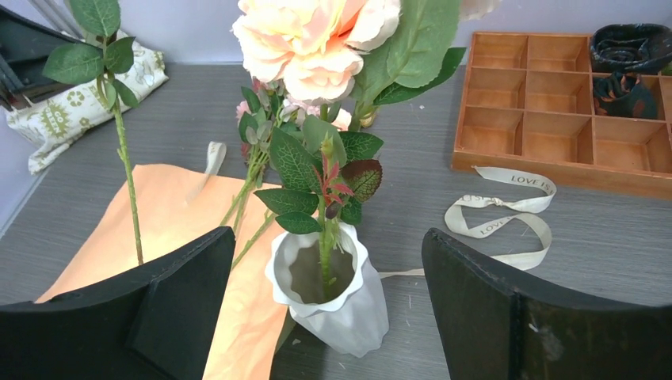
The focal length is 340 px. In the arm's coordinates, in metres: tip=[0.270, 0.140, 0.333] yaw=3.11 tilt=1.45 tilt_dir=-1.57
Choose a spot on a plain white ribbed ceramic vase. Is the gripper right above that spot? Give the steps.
Plain white ribbed ceramic vase: at (349, 316)
Where the gripper would land: (356, 300)
Gap right in the image ≈ -0.007 m
Gap up in the image ≈ -0.007 m
Image right, in the arm's axes = (cos(yaw), sin(yaw)) = (cos(3.11), sin(3.11)) = (-1.000, 0.032)
Image up, in the arm's axes = (-sin(yaw), cos(yaw)) = (-0.032, -1.000)
Move = gap right · image right + gap up · image up = -0.007 · (-1.000, 0.032) + (-0.007) · (-0.032, -1.000) = (0.007, 0.007) m
Goal = tip + move = (0.270, 0.140) + (0.007, 0.007) = (0.277, 0.147) m
Length of the move = √(0.007² + 0.007²) = 0.010 m
Lined up (within 0.02 m)? 0.010 < 0.02, so yes
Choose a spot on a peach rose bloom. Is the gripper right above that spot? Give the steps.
Peach rose bloom: at (316, 39)
Where the gripper would land: (356, 300)
Gap right in the image ≈ 0.008 m (measured parallel to the ground, though from here the point appears left of the landing spot)
Gap up in the image ≈ 0.055 m
Image right, in the arm's axes = (cos(yaw), sin(yaw)) = (cos(3.11), sin(3.11)) = (-1.000, 0.032)
Image up, in the arm's axes = (-sin(yaw), cos(yaw)) = (-0.032, -1.000)
Move = gap right · image right + gap up · image up = 0.008 · (-1.000, 0.032) + 0.055 · (-0.032, -1.000) = (-0.010, -0.055) m
Goal = tip + move = (0.270, 0.140) + (-0.010, -0.055) = (0.260, 0.085) m
Length of the move = √((-0.010)² + (-0.055)²) = 0.056 m
Lined up (within 0.02 m)? 0.056 ≥ 0.02, so no
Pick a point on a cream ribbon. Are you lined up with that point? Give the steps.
Cream ribbon: at (515, 178)
Where the gripper would land: (356, 300)
Gap right in the image ≈ 0.207 m
Gap up in the image ≈ 0.213 m
Image right, in the arm's axes = (cos(yaw), sin(yaw)) = (cos(3.11), sin(3.11)) = (-1.000, 0.032)
Image up, in the arm's axes = (-sin(yaw), cos(yaw)) = (-0.032, -1.000)
Move = gap right · image right + gap up · image up = 0.207 · (-1.000, 0.032) + 0.213 · (-0.032, -1.000) = (-0.214, -0.206) m
Goal = tip + move = (0.270, 0.140) + (-0.214, -0.206) = (0.056, -0.066) m
Length of the move = √((-0.214)² + (-0.206)²) = 0.297 m
Lined up (within 0.02 m)? 0.297 ≥ 0.02, so no
